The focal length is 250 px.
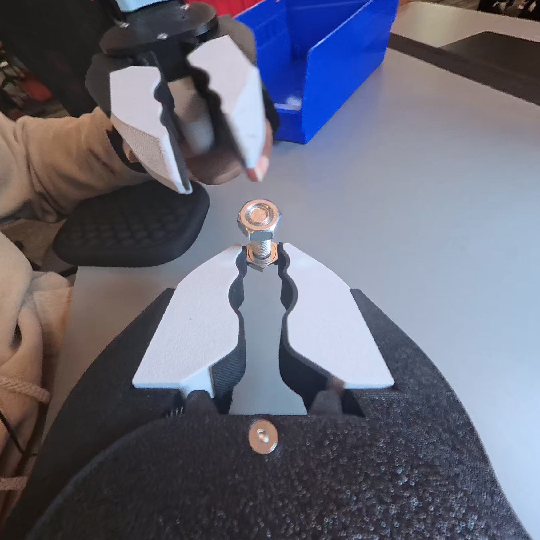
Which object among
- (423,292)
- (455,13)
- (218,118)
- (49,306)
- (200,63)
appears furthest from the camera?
(455,13)

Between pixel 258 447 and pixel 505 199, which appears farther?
pixel 505 199

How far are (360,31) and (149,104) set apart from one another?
331 millimetres

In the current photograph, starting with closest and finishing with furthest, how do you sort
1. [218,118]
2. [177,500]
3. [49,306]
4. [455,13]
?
[177,500] → [218,118] → [49,306] → [455,13]

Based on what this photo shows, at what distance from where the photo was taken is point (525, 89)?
1.016 ft

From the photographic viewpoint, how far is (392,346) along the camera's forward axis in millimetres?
74

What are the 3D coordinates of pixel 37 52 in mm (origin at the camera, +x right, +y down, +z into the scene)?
(-745, -695, 752)

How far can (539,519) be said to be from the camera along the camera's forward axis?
0.123 meters

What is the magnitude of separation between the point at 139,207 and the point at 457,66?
0.497m

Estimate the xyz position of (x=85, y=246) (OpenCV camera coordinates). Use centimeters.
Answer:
(-20.0, -2.5, 26.2)

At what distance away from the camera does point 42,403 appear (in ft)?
0.637

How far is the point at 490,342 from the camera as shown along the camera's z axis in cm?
16.7

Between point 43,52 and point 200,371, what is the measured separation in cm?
124.0

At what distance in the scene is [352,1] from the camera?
389mm

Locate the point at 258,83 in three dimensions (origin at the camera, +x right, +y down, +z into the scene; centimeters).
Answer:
(-0.6, -8.8, 11.4)

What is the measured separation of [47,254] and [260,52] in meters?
0.514

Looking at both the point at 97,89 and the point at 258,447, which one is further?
the point at 97,89

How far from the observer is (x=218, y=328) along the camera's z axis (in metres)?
0.078

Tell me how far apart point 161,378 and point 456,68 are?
1.778ft

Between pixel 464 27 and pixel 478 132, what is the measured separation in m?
0.341

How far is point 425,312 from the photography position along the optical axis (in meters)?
0.184

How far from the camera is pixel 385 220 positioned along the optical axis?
235 millimetres
